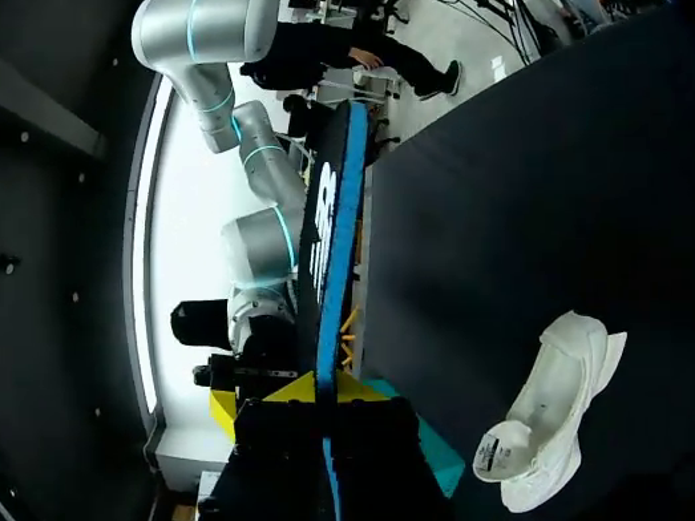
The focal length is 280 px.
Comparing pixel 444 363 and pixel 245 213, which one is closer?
pixel 444 363

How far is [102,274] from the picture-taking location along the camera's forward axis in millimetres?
2249

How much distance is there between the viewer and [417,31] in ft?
6.239

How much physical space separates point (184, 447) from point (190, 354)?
4.357ft

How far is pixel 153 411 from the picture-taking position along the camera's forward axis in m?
2.492

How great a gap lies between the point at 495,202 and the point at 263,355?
41.0 centimetres

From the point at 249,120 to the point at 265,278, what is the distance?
40.4 cm

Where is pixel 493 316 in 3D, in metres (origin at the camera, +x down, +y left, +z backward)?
(0.090, -0.238, -0.405)

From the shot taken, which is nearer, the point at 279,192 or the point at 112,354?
the point at 279,192

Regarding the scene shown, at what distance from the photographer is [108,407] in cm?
216.4

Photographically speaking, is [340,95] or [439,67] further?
[340,95]

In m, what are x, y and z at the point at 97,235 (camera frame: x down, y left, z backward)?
(-0.293, 2.773, -2.200)

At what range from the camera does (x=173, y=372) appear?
2.870 m

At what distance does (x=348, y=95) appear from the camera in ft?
10.049

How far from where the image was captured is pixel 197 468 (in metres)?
2.410

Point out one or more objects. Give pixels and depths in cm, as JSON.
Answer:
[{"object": "insole", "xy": [549, 407], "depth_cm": 23.3}]

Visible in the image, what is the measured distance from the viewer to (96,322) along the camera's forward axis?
7.211 feet

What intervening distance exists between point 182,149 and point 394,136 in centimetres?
243.9
